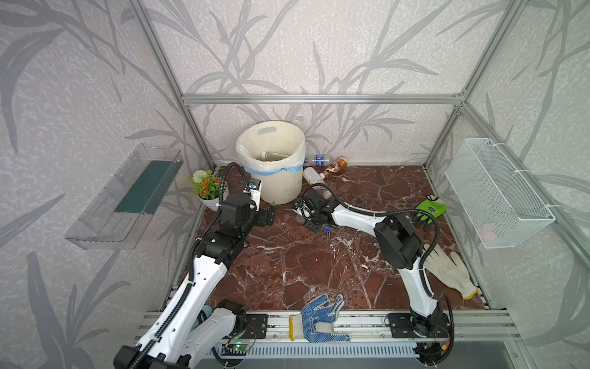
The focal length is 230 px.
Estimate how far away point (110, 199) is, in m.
0.65
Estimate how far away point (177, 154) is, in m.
0.77
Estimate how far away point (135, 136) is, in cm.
74.6
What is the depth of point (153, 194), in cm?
64.6
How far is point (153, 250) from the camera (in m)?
0.83
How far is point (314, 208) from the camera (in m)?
0.79
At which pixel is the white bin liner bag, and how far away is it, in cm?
(263, 148), 107.5 cm
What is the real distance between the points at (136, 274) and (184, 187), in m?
0.40
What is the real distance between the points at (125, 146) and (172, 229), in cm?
37.9
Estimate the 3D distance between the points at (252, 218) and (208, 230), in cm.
11.8
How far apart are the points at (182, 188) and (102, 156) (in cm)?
40.0
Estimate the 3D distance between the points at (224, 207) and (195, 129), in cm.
70.4
